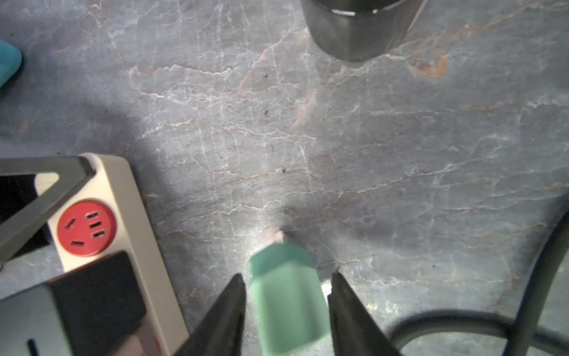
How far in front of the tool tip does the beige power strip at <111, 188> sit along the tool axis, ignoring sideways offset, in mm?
61 mm
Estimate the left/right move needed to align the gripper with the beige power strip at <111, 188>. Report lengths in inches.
Left 5.0 in
